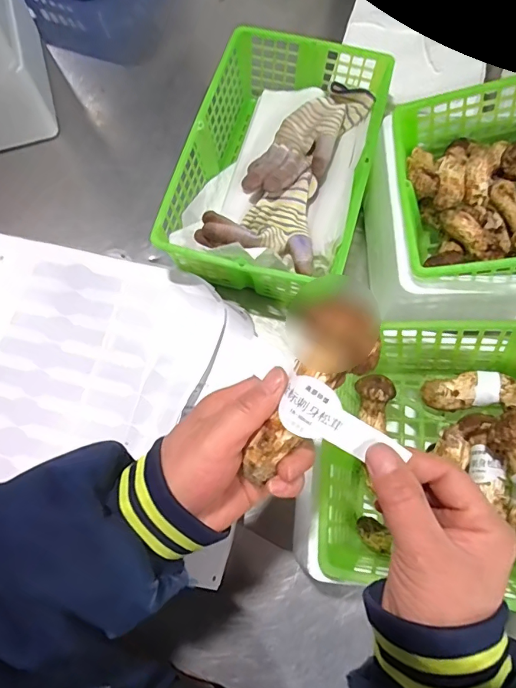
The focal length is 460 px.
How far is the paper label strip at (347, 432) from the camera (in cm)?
25.5
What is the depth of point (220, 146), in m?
0.550
